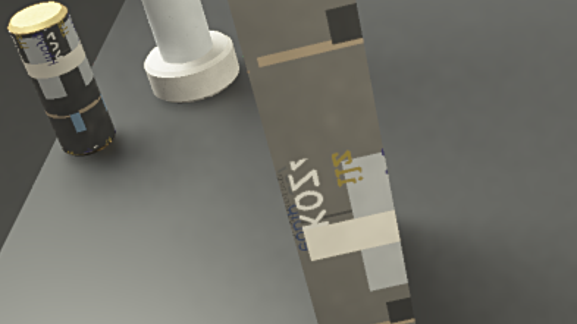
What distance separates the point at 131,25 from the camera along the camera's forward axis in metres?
1.079

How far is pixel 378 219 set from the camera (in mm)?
453

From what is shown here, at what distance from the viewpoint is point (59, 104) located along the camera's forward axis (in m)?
0.815

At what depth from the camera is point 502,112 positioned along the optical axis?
756 mm

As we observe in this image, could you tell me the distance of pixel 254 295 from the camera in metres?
0.632

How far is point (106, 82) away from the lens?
3.175 ft
